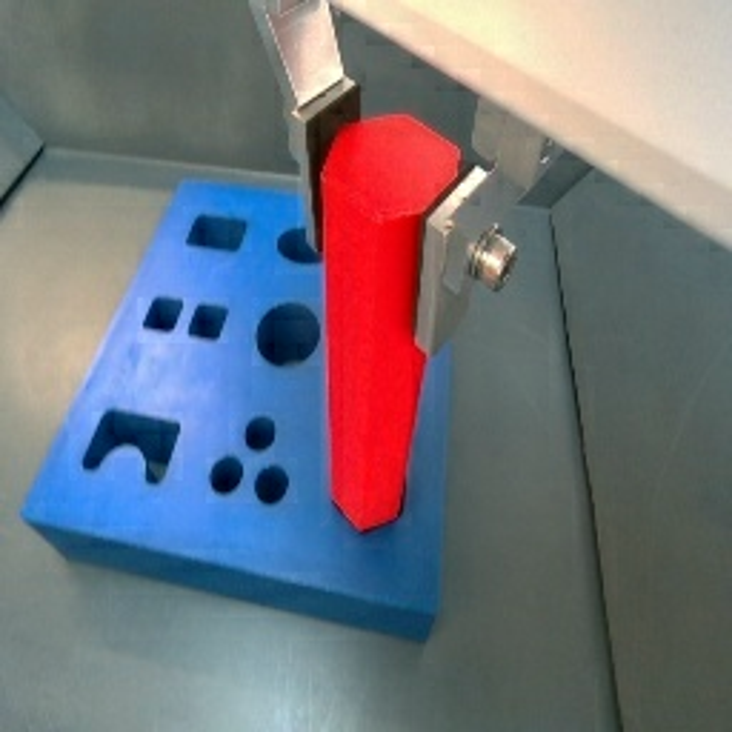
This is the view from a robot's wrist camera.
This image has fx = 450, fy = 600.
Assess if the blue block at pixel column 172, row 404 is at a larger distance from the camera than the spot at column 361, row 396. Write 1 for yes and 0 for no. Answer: 1
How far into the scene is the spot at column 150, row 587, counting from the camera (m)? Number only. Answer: 0.273
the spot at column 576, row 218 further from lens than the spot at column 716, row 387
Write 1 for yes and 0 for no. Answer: 1
